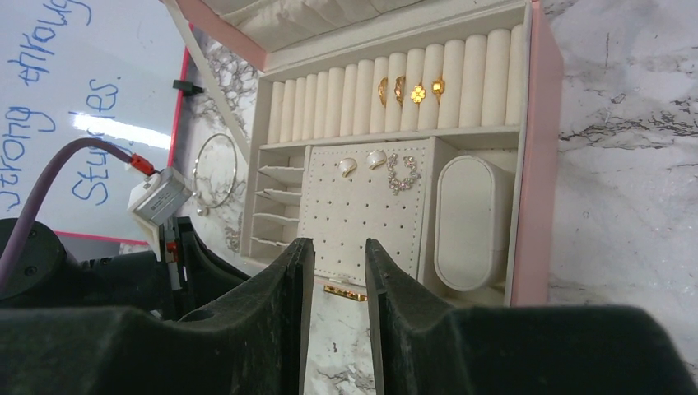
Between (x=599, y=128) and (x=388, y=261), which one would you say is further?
(x=599, y=128)

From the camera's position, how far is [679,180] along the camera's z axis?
0.199 meters

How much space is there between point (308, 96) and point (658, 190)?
0.246 metres

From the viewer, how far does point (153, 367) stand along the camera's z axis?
0.038 metres

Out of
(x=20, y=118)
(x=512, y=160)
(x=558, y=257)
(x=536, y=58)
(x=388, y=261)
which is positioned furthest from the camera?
(x=20, y=118)

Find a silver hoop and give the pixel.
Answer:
(216, 170)

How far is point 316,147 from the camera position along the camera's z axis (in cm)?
27.8

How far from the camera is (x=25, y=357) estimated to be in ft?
0.102

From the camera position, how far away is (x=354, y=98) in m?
0.268

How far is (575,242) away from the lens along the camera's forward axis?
0.228 metres

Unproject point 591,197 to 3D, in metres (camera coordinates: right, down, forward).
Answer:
(0.153, -0.002, 0.224)

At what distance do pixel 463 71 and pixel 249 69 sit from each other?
348 mm

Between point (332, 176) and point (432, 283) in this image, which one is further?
point (332, 176)

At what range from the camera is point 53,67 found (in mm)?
511

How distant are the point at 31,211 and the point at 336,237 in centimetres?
21.3

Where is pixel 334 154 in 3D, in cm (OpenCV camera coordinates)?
(-1.2, -3.4, 26.5)

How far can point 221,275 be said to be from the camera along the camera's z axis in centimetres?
34.2

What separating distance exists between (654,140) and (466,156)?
11.9 cm
